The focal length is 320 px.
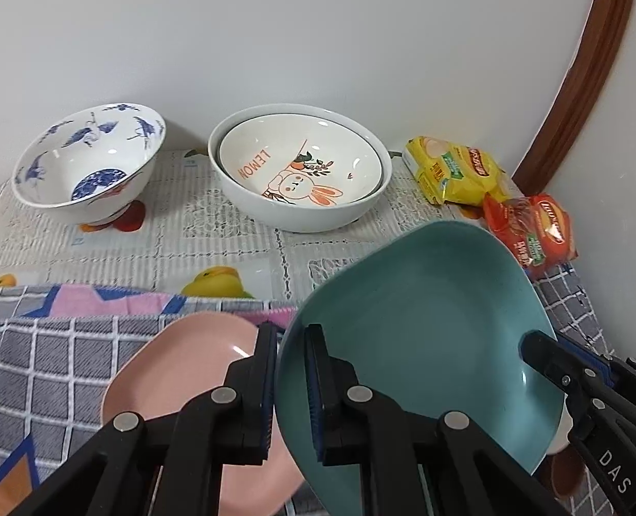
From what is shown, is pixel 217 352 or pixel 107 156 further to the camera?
pixel 107 156

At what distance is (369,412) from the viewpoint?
7.1 centimetres

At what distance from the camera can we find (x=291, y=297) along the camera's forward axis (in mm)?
283

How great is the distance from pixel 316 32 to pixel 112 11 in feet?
0.81

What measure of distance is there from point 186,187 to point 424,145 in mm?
322

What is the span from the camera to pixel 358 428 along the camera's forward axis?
0.07 metres

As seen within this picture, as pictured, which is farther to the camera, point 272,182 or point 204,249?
point 272,182

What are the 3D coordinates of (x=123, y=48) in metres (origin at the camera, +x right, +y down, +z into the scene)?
(-0.220, -0.248, 0.256)

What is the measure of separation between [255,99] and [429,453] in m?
0.41

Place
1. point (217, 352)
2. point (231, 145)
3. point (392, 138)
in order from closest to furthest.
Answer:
point (217, 352), point (231, 145), point (392, 138)

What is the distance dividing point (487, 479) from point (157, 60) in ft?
1.42

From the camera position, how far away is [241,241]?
31.2 centimetres

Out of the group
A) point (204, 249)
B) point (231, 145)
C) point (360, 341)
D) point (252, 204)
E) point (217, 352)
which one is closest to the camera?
point (360, 341)

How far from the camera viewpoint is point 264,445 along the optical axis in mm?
64

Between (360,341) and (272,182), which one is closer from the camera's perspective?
(360,341)

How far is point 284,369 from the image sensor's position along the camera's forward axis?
11.2 cm

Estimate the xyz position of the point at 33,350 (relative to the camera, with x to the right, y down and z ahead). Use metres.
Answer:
(-0.243, 0.083, 0.182)

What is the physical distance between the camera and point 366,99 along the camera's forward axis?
0.40 m

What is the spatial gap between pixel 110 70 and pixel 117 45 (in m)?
0.03

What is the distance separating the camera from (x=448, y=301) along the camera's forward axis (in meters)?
0.16

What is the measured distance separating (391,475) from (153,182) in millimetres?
386

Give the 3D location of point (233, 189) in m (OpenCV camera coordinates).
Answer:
(-0.074, -0.060, 0.268)

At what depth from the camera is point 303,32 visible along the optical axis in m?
0.31
